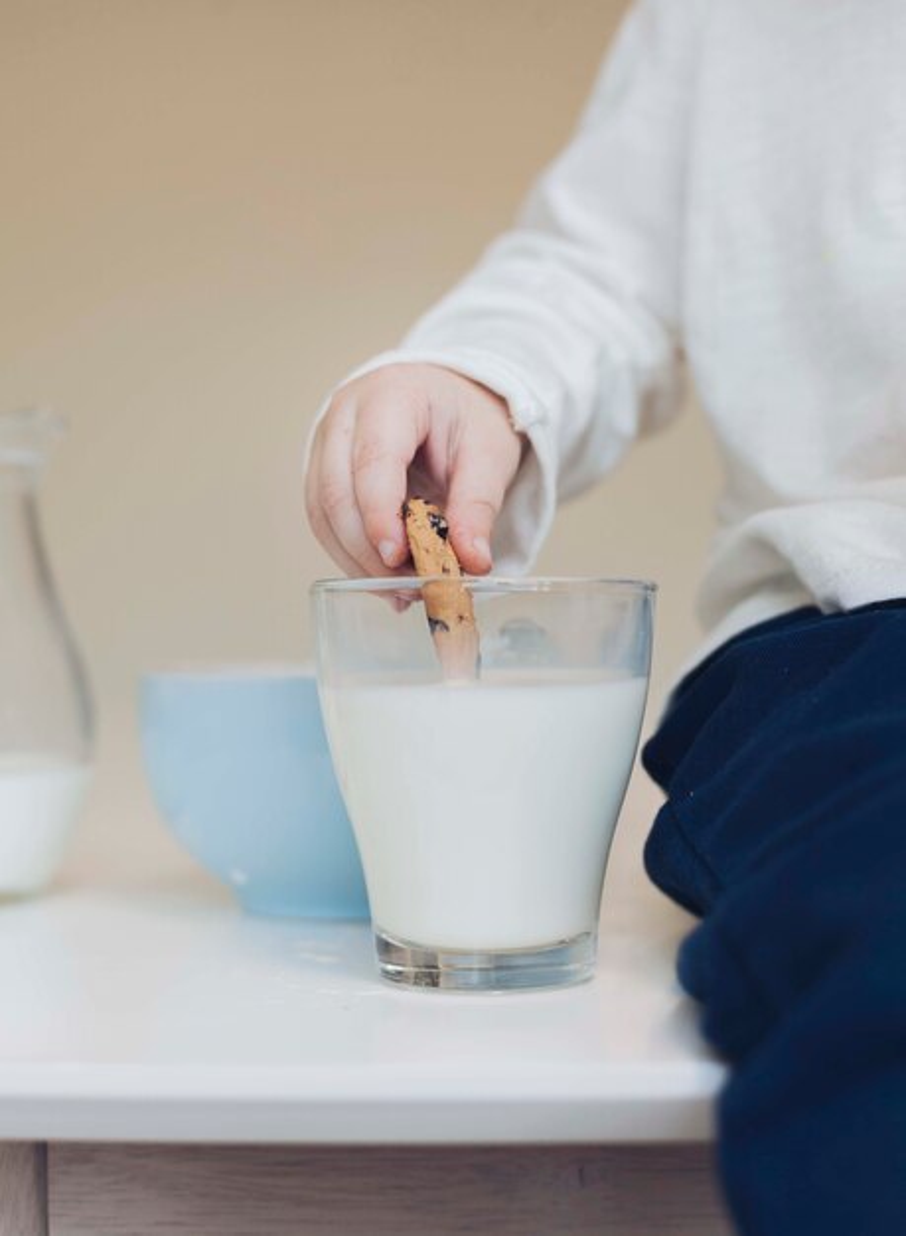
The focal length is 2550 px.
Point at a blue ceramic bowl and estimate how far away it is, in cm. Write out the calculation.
Pixel: (253, 786)
Edges: (180, 670), (334, 917)
Span in pixels = √((334 - 180)² + (917 - 670)²) = 291 px
Real span ≈ 8.2 cm
Distance from the camera = focal length × real span / span in pixels = 2550 × 8.2 / 291 = 71.9 cm
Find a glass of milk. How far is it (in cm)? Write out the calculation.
Pixel: (484, 769)
Edges: (480, 990), (488, 579)
Span in pixels = √((488 - 480)² + (990 - 579)²) = 411 px
Real span ≈ 9.9 cm
Distance from the camera = focal length × real span / span in pixels = 2550 × 9.9 / 411 = 61.4 cm
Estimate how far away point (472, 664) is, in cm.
61.2
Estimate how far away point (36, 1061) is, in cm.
55.9
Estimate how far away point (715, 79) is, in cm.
83.4
